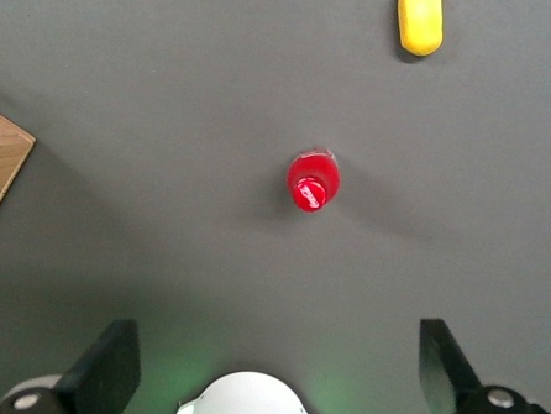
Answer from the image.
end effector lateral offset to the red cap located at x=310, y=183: 1.4 cm right
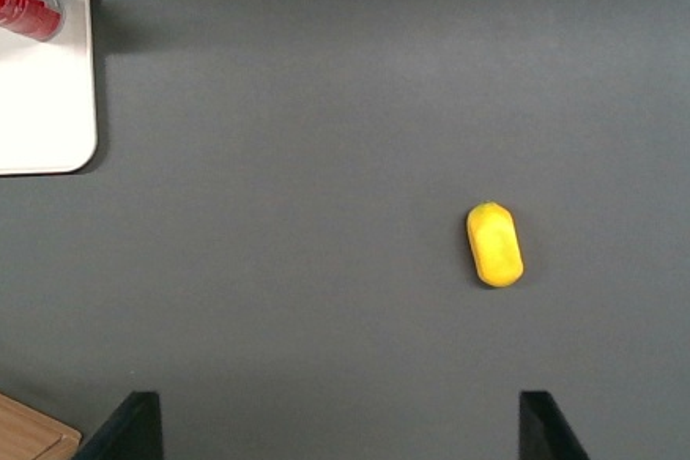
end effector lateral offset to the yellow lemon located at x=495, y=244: 12.4 cm right
